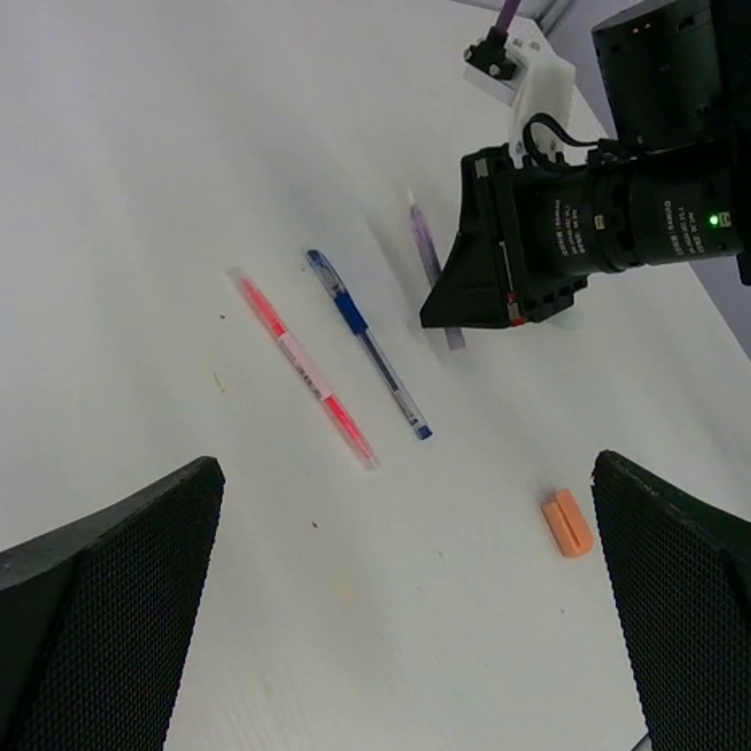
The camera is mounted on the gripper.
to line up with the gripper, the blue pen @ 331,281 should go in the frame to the right.
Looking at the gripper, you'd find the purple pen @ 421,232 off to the right in this shot.
